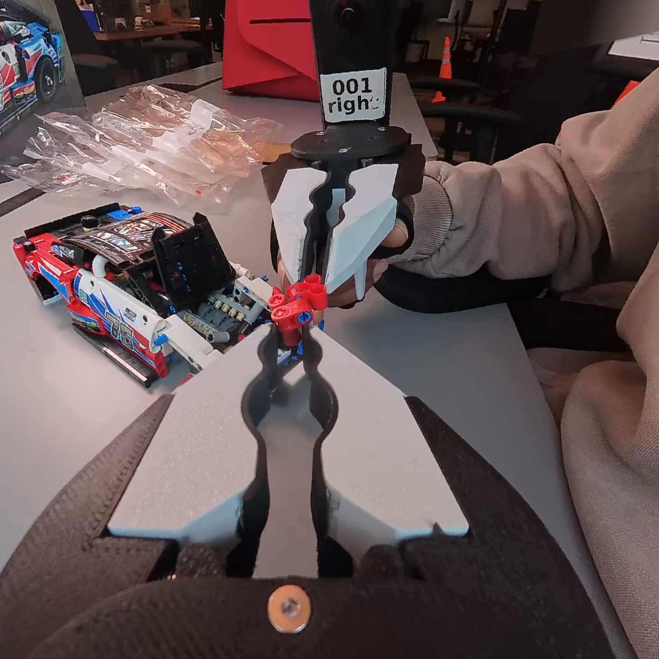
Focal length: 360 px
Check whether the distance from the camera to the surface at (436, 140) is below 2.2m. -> No.
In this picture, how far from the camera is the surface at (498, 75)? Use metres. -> 4.07m.
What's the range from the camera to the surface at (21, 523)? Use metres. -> 0.16m.
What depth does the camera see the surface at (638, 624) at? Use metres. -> 0.16m.
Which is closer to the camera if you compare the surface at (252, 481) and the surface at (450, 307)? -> The surface at (252, 481).
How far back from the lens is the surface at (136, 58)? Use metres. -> 2.49m.
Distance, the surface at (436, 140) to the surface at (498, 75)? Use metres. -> 1.85m.
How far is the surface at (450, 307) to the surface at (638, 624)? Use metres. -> 0.24m.
